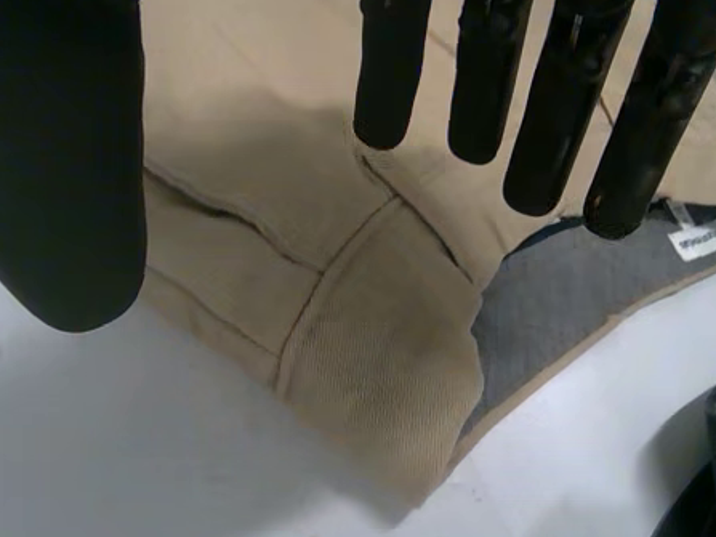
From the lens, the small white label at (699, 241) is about 33 cm away.
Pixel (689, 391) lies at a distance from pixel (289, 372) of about 18 cm.
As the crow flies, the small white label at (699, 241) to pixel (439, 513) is 25 cm.
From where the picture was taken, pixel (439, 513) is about 15 cm away.
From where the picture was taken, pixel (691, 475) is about 22 cm away.
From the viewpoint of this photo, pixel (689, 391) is 25 cm away.
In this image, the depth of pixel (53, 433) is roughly 12 cm.
